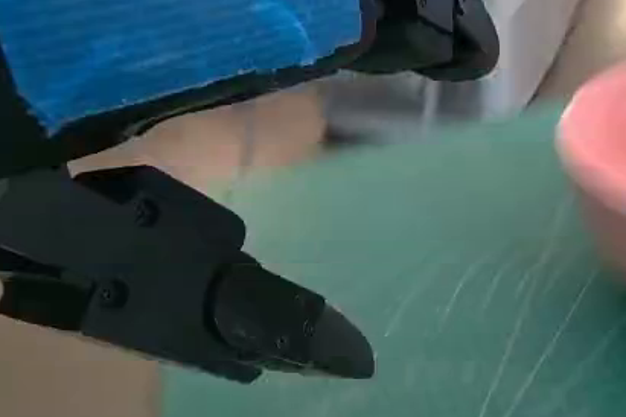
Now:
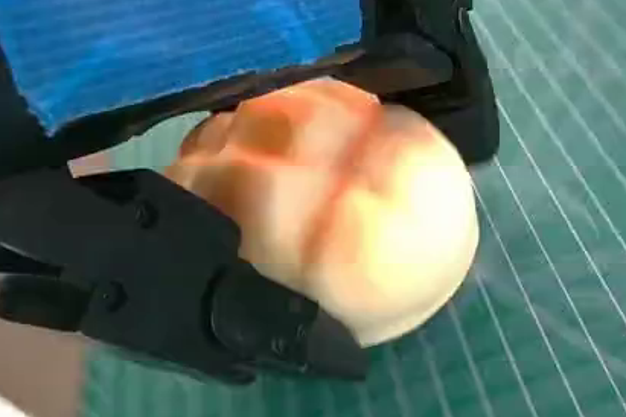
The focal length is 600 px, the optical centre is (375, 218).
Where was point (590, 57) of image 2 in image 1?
[483, 383]
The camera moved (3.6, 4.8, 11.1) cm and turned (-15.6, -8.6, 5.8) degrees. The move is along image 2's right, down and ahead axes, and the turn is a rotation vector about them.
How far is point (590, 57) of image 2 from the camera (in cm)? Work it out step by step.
In image 1: (483, 383)
Lens distortion: small
With the camera's turn undone = (483, 383) rotated by (15.6, 8.6, -5.8) degrees = (582, 202)
Parallax in y = 202 - 57 = 145 px
Pixels from centre = 202 - 218 = -16 px
Depth = (focal length * move down - pixels from centre * move ahead) / parallax = (600 * 4.8 - (-16) * 11.1) / 145 = (2880 - (-177.6)) / 145 = 3057.6 / 145 = 21.1 cm
